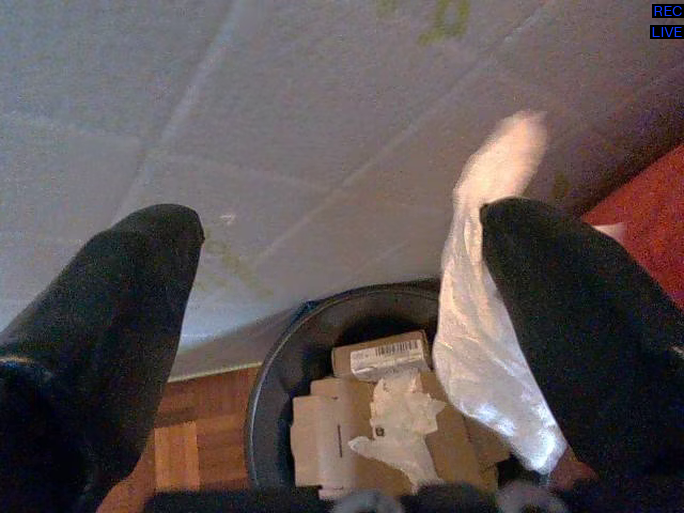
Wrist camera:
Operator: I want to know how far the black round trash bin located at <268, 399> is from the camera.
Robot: Roughly 48.3 cm from the viewpoint.
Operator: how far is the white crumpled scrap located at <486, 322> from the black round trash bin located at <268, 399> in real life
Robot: I'd say 41.7 cm.
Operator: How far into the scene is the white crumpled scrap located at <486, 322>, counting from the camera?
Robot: Its depth is about 10.8 cm.
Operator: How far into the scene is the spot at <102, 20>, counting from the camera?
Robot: It's 11.9 cm away.
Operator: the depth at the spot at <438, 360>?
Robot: Depth: 12.6 cm.
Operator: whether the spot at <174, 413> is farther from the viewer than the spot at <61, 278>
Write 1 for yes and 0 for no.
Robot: 1
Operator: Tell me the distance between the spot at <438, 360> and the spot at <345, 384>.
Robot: Best guess: 43.7 cm.
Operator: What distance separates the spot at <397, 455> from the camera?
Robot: It's roughly 50.9 cm from the lens.
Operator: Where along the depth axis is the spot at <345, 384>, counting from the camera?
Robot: The depth is 54.2 cm.
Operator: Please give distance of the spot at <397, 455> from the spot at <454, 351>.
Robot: I get 44.3 cm.
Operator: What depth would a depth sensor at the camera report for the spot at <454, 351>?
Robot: The camera is 11.9 cm from the spot at <454, 351>.
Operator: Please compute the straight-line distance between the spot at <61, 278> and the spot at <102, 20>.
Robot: Just about 9.3 cm.
